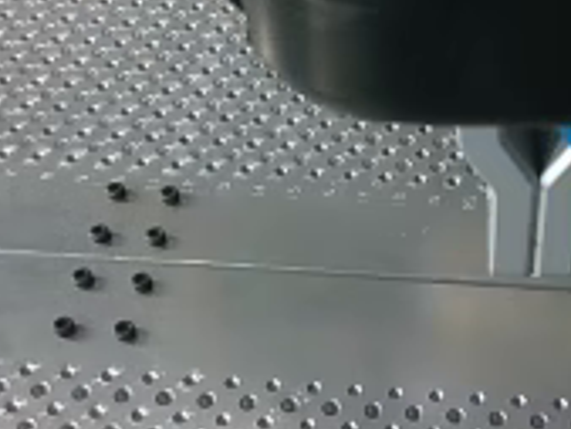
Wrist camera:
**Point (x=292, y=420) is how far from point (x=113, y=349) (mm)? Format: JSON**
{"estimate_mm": 100}

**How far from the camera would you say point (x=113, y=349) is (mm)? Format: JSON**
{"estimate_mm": 532}

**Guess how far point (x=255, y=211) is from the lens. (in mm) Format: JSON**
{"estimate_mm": 581}

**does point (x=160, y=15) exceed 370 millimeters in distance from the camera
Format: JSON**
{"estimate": true}

